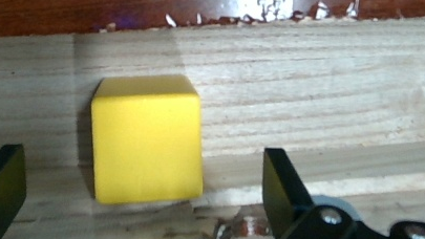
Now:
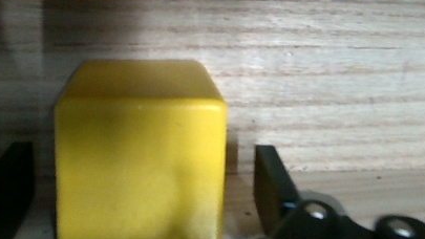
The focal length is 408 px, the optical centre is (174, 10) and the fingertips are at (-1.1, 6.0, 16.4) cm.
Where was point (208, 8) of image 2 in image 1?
[188, 37]
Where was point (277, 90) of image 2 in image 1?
[242, 93]
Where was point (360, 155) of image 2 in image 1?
[307, 138]
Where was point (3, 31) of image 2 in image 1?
[47, 61]
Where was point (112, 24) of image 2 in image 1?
[122, 52]
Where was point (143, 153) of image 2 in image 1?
[148, 131]
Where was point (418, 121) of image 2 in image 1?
[347, 111]
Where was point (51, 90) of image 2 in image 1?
[81, 101]
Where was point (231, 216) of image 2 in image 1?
[212, 179]
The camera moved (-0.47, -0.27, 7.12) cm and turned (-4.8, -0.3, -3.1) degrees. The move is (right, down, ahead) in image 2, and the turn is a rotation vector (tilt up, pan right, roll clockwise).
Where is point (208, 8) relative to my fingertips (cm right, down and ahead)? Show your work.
Match in image 1: (188, 37)
Lens distortion: small
With the camera's turn undone = (188, 37) rotated by (4.8, 0.3, 3.1) degrees = (190, 4)
Disparity in x = 190 - 208 = -18 px
Pixels from centre = 190 - 174 = 16 px
Depth = (focal length * move right - pixels from centre * move ahead) / disparity = (408 * (-0.47) - 16 * 7.12) / (-18) = (-191.76 - 113.92) / (-18) = -305.68 / (-18) = 17.0 cm
Right of the camera = (x - centre x) * depth / focal length = (208 - 174) * 17.0 / 408 = 1.4 cm
Down from the camera = (y - centre y) * depth / focal length = (8 - 10) * 17.0 / 408 = -0.1 cm
From the fingertips = (right, down, depth) - fingertips = (1.4, -0.1, 17.0) - (-1.1, 6.0, 16.4) = (2.5, -6.1, 0.6) cm
Between the fingers? no
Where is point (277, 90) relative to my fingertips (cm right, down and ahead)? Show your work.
Match in image 1: (242, 93)
Lens distortion: small
With the camera's turn undone = (242, 93) rotated by (4.8, 0.3, 3.1) degrees = (240, 62)
Disparity in x = 240 - 277 = -37 px
Pixels from centre = 240 - 174 = 66 px
Depth = (focal length * move right - pixels from centre * move ahead) / disparity = (408 * (-0.47) - 66 * 7.12) / (-37) = (-191.76 - 469.92) / (-37) = -661.68 / (-37) = 17.9 cm
Right of the camera = (x - centre x) * depth / focal length = (277 - 174) * 17.9 / 408 = 4.5 cm
Down from the camera = (y - centre y) * depth / focal length = (90 - 10) * 17.9 / 408 = 3.5 cm
From the fingertips = (right, down, depth) - fingertips = (4.5, 3.5, 17.9) - (-1.1, 6.0, 16.4) = (5.6, -2.5, 1.5) cm
Between the fingers? no
